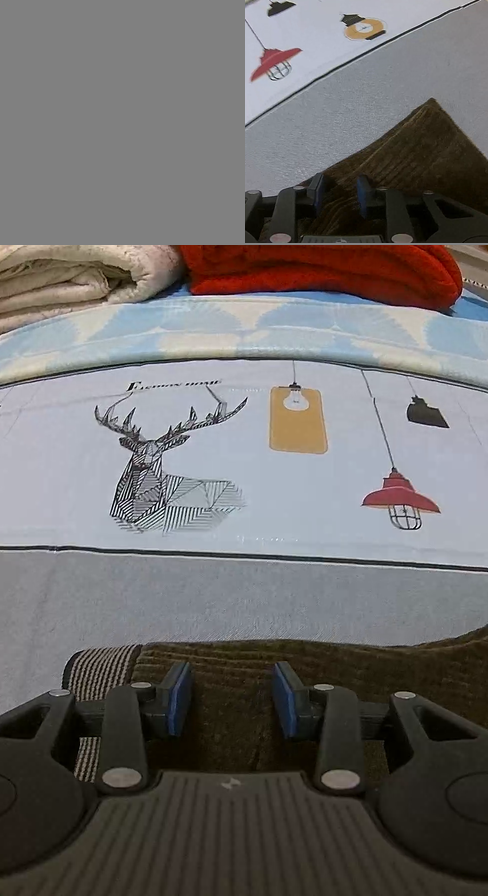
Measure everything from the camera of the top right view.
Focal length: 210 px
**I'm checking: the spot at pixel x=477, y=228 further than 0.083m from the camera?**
Nope

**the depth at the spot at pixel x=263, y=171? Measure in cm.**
Roughly 17.2cm

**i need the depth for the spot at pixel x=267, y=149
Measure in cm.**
Roughly 18.4cm

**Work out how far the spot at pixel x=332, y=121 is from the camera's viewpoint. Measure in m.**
Roughly 0.198m

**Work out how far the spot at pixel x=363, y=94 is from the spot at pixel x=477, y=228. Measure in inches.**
Roughly 6.9in

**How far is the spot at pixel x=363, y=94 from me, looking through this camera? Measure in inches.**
Roughly 8.4in

